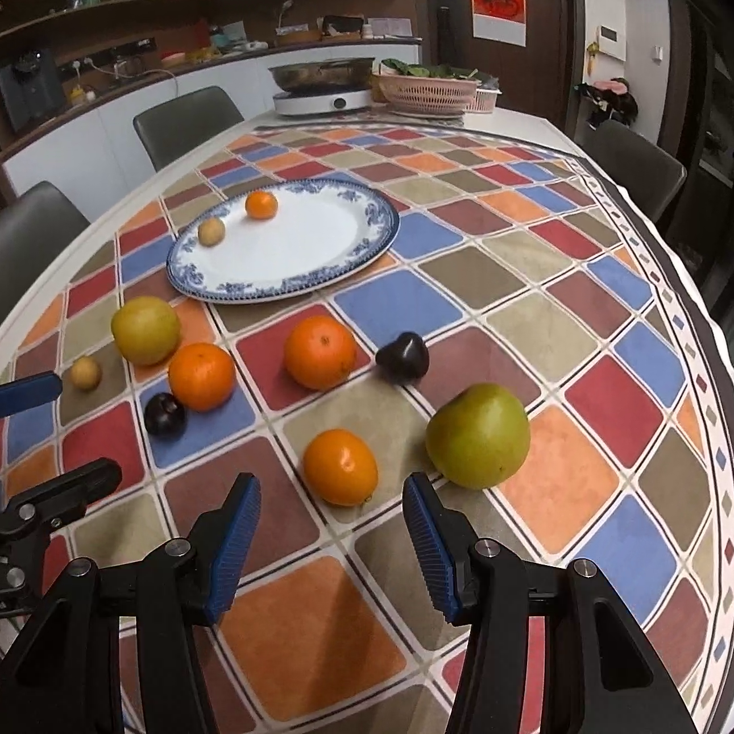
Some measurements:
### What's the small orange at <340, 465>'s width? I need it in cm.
The small orange at <340, 465>: about 3.6 centimeters.

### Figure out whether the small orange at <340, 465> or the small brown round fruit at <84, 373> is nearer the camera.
Closer: the small orange

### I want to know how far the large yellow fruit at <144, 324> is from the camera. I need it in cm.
Somewhere near 20.2 centimeters.

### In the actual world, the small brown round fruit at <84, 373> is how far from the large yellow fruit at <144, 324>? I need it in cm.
Somewhere around 6.9 centimeters.

